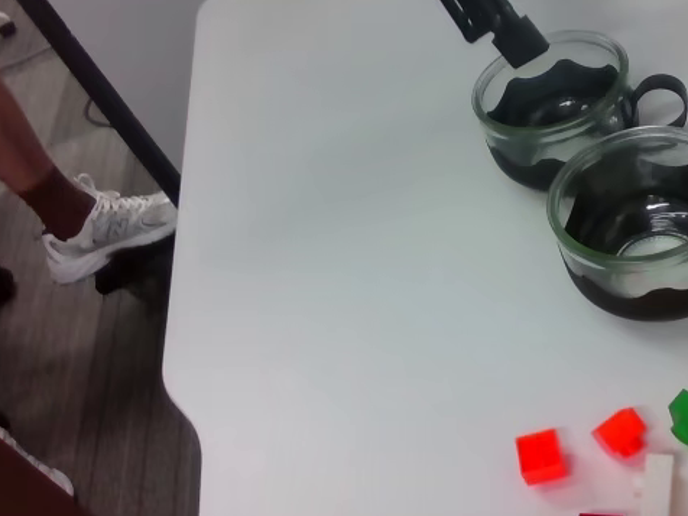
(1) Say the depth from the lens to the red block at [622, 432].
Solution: 0.317 metres
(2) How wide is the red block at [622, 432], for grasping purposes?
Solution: 0.016 metres
